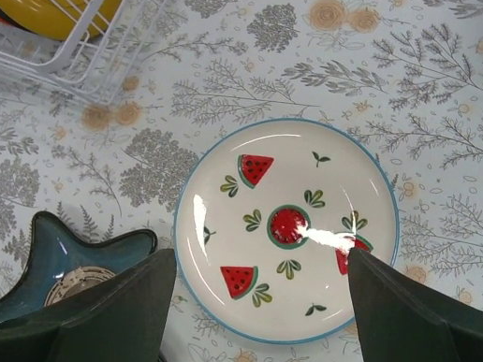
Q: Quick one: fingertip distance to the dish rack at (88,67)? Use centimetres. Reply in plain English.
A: The dish rack at (88,67) sits 37.0 centimetres from the gripper's fingertips.
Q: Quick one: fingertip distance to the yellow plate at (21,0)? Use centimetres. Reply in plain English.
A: The yellow plate at (21,0) sits 42.7 centimetres from the gripper's fingertips.
